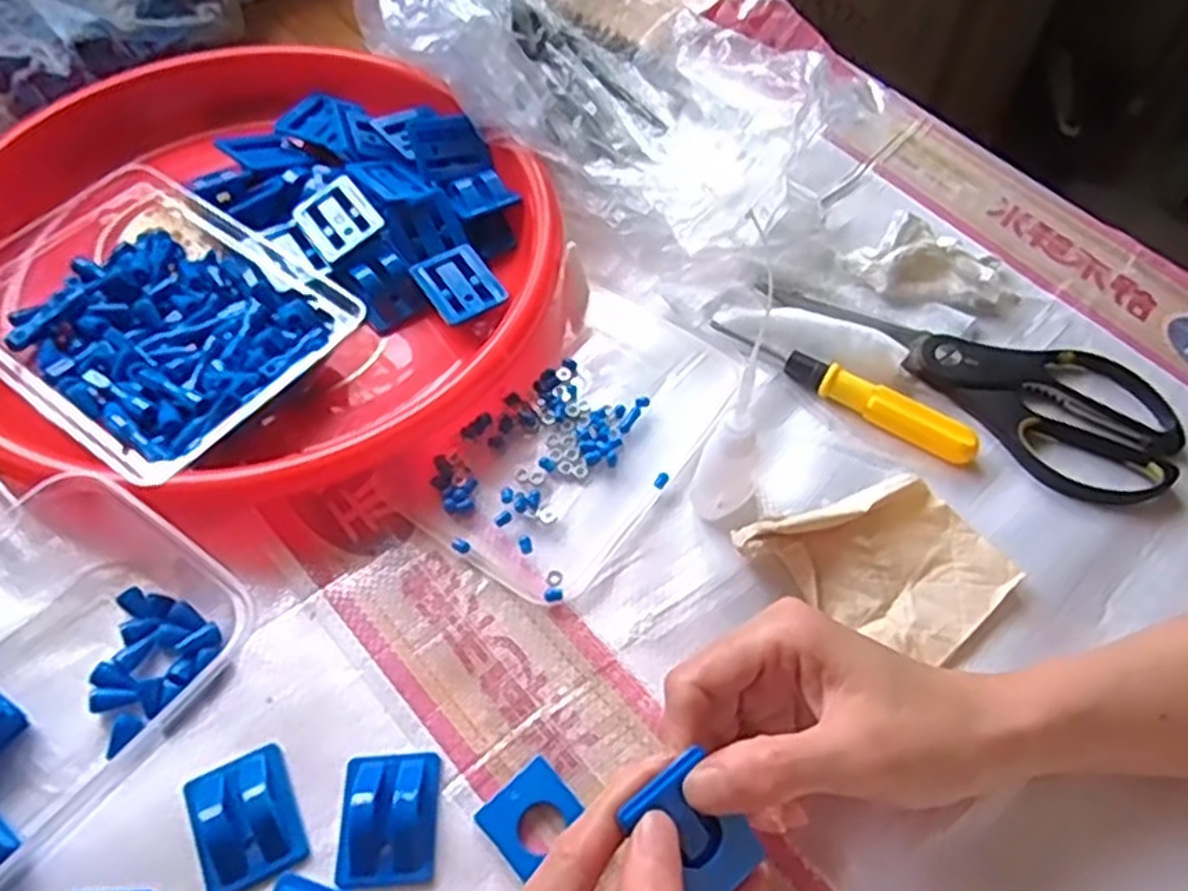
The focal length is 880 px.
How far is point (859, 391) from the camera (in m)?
0.44
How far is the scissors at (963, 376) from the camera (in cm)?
46.6
